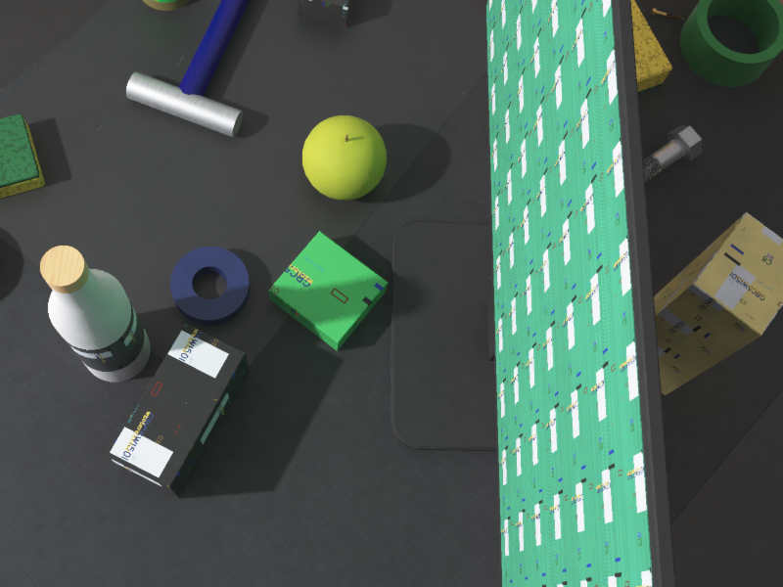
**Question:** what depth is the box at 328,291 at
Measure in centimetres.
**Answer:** 93.9

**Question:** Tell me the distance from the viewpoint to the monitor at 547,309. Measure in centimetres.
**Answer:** 68.7

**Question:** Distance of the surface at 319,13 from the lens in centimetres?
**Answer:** 104.3

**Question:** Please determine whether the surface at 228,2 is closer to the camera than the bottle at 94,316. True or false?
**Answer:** false

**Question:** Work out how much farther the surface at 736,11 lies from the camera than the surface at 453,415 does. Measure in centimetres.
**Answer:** 15.9

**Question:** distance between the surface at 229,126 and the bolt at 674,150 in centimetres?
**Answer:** 43.8

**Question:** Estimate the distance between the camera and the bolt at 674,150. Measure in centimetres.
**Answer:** 102.1

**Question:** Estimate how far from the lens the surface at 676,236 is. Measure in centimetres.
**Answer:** 102.0

